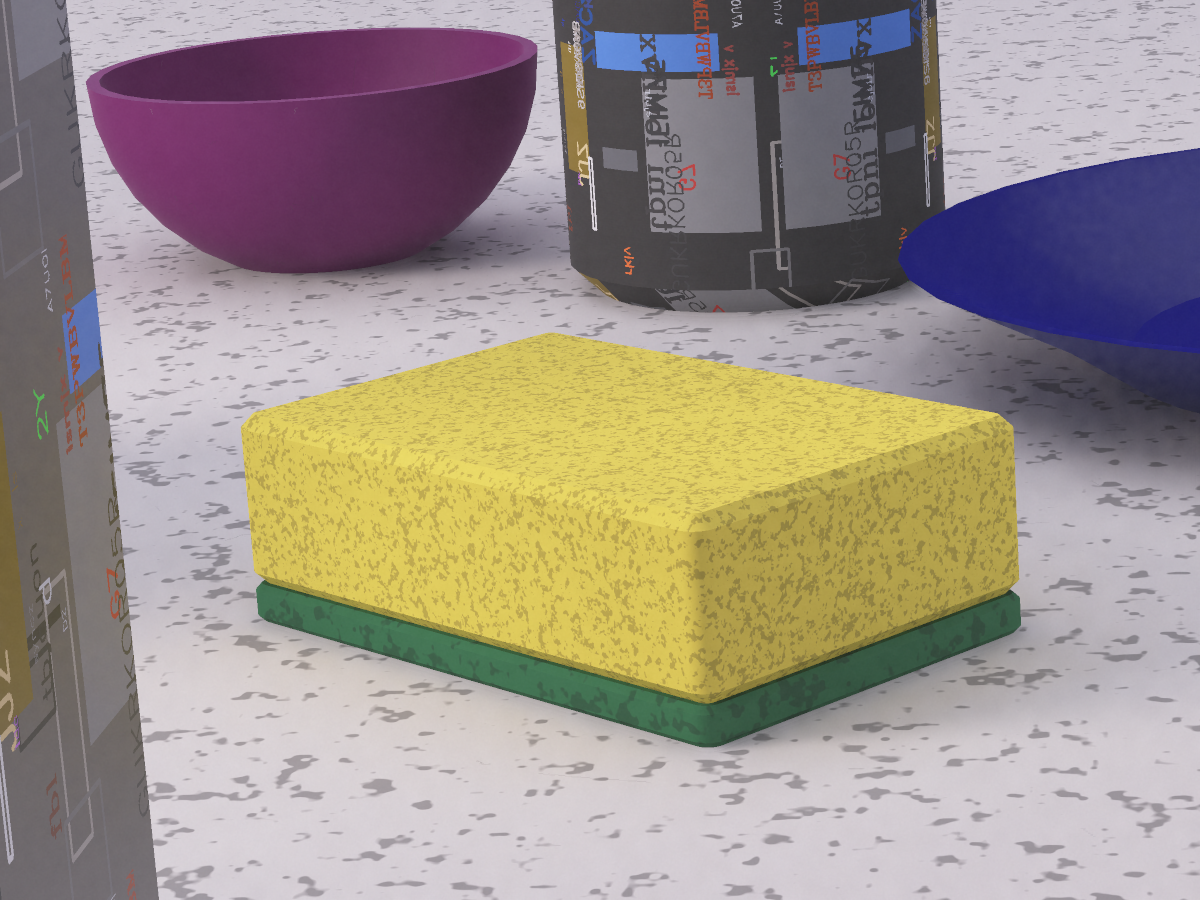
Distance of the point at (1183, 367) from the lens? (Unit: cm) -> It's roughly 61.8 centimeters from the lens.
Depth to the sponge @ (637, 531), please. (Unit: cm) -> Maybe 50.2 centimeters.
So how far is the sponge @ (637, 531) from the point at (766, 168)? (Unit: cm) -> Close to 25.3 centimeters.
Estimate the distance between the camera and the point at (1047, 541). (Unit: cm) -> I'd estimate 58.7 centimeters.
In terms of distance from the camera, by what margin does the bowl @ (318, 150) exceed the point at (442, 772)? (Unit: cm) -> Roughly 28.8 centimeters farther from the camera.
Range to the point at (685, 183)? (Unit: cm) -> It's about 74.8 centimeters away.
